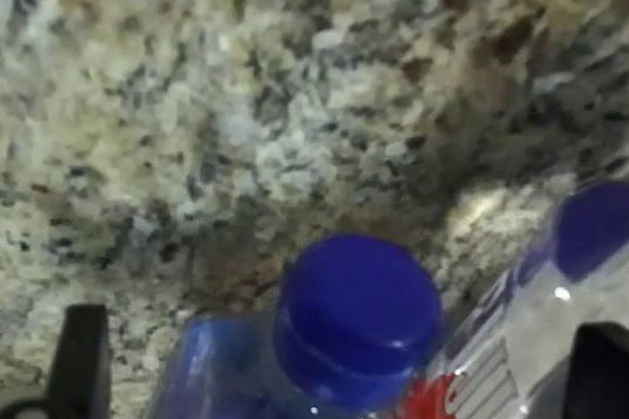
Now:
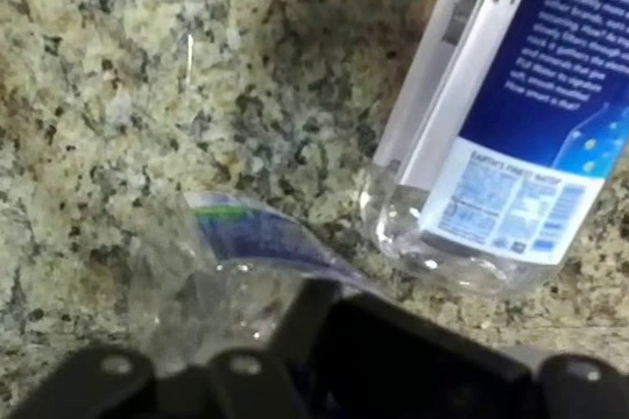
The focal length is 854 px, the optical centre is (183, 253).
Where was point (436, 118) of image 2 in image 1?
out of view
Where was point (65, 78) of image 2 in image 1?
out of view
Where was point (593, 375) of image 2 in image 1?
on the gripper
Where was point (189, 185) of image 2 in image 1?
out of view
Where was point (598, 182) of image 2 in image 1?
out of view
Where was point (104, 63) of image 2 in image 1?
out of view
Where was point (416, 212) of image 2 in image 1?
out of view
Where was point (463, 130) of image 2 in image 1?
out of view
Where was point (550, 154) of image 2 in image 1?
out of view
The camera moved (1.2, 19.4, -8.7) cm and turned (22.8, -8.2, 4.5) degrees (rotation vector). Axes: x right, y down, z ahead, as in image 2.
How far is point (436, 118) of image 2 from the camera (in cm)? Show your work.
In image 1: out of view, so can't triangulate
Depth ≈ 25.2 cm
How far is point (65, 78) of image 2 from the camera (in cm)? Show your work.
In image 1: out of view, so can't triangulate
Depth ≈ 29.9 cm
